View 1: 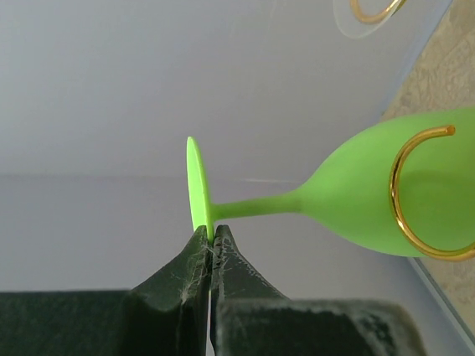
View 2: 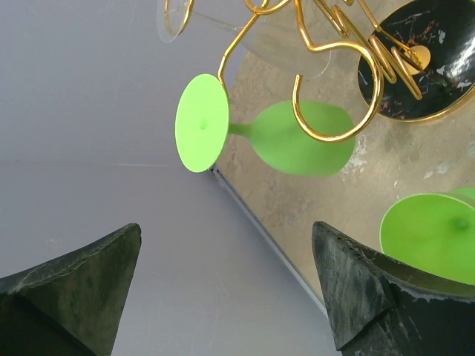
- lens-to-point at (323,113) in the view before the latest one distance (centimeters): 54.8
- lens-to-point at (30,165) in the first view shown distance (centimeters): 49.6
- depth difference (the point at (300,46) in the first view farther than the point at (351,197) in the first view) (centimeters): 31.5
